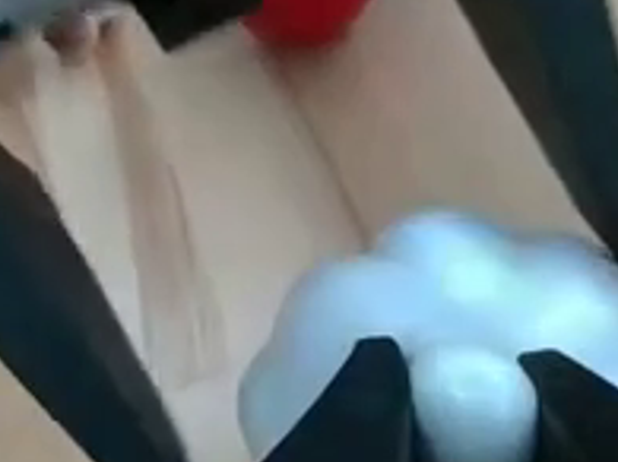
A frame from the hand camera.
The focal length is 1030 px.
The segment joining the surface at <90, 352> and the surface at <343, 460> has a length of 2.3in.
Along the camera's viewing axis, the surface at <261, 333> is 13.5in out.
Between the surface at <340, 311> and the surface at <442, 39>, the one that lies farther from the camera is the surface at <442, 39>.
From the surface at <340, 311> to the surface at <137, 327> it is 9.5in.
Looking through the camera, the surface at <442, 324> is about 4.7in away.
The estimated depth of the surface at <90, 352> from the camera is 5.1in.
